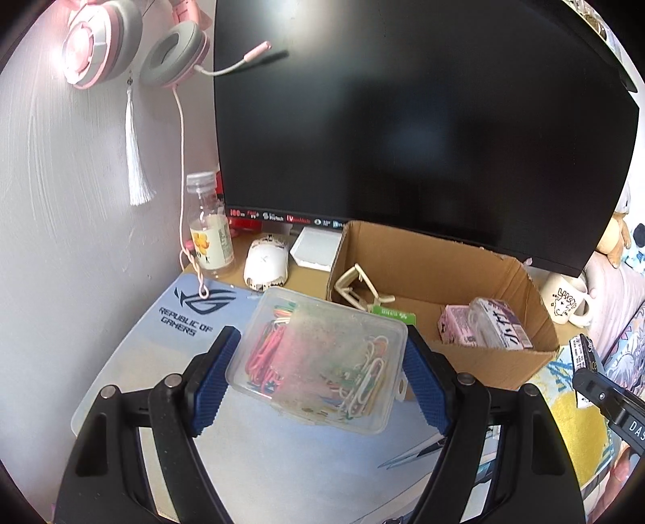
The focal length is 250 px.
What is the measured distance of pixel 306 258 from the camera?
0.368m

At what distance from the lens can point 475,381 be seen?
0.068 m

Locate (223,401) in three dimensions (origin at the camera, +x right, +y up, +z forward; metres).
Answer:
(-0.093, -0.131, 0.202)

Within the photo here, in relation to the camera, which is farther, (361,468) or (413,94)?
(413,94)

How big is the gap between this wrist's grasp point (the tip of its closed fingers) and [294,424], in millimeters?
127

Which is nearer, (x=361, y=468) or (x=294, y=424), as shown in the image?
(x=361, y=468)

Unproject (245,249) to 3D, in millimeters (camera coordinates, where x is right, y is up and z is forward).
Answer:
(-126, 28, 410)

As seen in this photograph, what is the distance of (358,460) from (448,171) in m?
0.297

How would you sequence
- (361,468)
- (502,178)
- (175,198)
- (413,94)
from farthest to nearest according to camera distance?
1. (175,198)
2. (502,178)
3. (413,94)
4. (361,468)

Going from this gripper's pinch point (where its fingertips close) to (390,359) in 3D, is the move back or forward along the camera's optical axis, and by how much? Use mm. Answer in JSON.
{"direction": "back", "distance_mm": 33}

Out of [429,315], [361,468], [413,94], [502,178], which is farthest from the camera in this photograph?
[429,315]

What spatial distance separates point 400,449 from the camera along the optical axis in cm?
17.3

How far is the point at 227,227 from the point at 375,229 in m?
0.195

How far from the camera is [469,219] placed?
25.9 cm

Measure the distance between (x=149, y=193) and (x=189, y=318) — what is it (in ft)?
0.544

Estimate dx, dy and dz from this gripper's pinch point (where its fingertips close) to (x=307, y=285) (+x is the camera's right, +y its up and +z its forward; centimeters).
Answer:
(-1.7, 0.7, 21.7)

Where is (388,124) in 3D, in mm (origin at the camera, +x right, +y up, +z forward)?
(67, 139, 210)

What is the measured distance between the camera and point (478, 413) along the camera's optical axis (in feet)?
0.177

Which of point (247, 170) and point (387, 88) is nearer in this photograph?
point (387, 88)

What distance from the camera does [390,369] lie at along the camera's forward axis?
96 millimetres

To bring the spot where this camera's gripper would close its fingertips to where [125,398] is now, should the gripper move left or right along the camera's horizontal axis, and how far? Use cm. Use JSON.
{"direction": "left", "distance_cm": 6.8}

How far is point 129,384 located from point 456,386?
297 mm

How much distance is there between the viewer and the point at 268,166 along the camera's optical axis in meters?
0.260

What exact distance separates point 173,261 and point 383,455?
0.401 meters

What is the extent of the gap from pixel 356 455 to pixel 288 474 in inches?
2.41

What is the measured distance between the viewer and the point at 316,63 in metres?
0.178

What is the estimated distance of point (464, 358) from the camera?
0.497 feet
